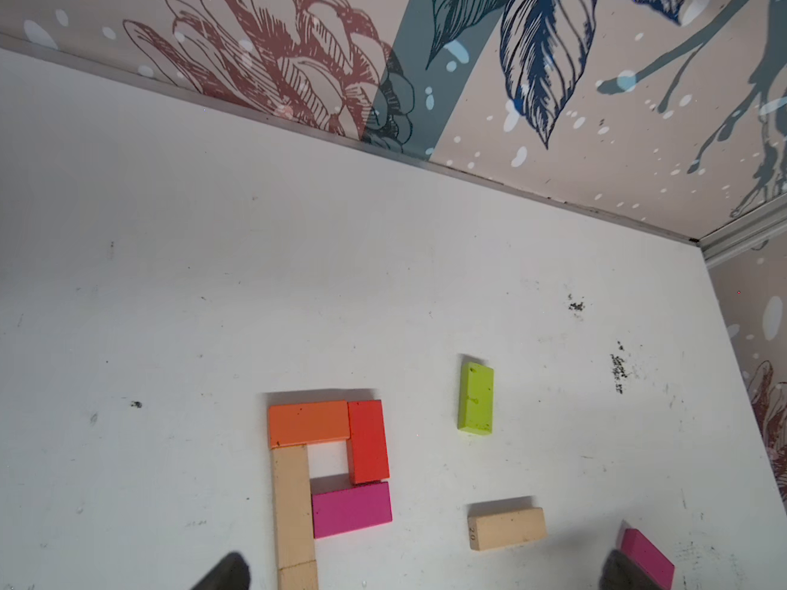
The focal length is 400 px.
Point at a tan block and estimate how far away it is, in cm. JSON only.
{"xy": [517, 526], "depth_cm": 36.0}
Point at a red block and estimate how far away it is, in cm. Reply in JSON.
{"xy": [366, 414], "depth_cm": 33.1}
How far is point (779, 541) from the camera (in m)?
0.544
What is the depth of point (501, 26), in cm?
37.8
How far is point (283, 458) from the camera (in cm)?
29.4
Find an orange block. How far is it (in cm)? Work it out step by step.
Pixel: (298, 422)
Endpoints: (269, 427), (348, 420)
Size in pixels = √((348 − 269)² + (427 − 420)²) = 79 px
Physical size ≈ 5.9 cm
Depth = focal length × physical size / size in pixels = 400 × 5.9 / 79 = 29.9 cm
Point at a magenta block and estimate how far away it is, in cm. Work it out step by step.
Pixel: (350, 509)
Endpoints: (313, 517), (390, 501)
Size in pixels = √((390 − 313)² + (517 − 501)²) = 79 px
Physical size ≈ 5.8 cm
Depth = focal length × physical size / size in pixels = 400 × 5.8 / 79 = 29.4 cm
